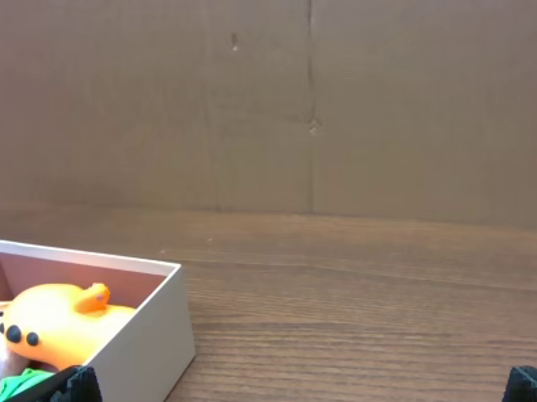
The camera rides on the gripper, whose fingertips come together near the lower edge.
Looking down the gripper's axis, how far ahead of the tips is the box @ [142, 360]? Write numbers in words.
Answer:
Fifteen centimetres.
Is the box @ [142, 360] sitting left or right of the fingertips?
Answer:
Left.
